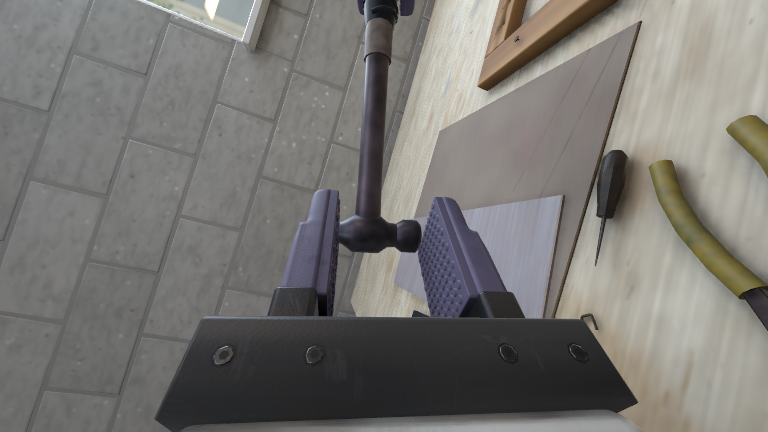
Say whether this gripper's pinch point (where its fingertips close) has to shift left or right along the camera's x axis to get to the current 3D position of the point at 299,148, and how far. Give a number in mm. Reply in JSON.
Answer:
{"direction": "left", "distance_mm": 343}

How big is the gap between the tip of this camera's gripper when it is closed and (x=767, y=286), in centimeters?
20.0

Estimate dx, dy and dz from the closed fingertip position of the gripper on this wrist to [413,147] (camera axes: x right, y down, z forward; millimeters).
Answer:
(95, -222, 744)

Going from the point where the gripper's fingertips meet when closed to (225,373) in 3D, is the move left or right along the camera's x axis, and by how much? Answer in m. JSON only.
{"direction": "left", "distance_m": 0.030}

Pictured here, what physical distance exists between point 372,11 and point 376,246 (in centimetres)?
14.0

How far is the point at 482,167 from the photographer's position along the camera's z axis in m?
0.444

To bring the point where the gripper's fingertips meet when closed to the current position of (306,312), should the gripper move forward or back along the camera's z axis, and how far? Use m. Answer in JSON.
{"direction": "back", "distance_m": 0.061}

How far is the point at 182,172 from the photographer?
1020mm

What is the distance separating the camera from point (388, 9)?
0.165 m

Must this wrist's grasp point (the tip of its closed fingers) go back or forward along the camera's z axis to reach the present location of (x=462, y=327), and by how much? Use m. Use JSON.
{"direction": "back", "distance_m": 0.065}

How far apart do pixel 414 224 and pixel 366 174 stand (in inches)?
1.57

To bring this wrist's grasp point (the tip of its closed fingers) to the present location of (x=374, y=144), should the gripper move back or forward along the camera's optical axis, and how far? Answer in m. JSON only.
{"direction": "forward", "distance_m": 0.028}

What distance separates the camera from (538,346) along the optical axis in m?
0.065

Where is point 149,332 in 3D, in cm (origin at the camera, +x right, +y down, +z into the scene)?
(-85.7, 42.6, 100.4)

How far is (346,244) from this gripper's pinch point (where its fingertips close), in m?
0.033

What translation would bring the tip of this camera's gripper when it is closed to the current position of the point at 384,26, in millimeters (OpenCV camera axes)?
(1, -119, 35)

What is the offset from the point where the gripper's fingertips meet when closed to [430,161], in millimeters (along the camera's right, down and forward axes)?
(118, -141, 559)

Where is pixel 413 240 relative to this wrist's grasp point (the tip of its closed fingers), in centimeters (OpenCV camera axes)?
(1.7, 1.0, 2.4)

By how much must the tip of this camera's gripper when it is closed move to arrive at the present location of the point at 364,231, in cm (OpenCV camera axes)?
(-1.0, 0.4, 1.9)
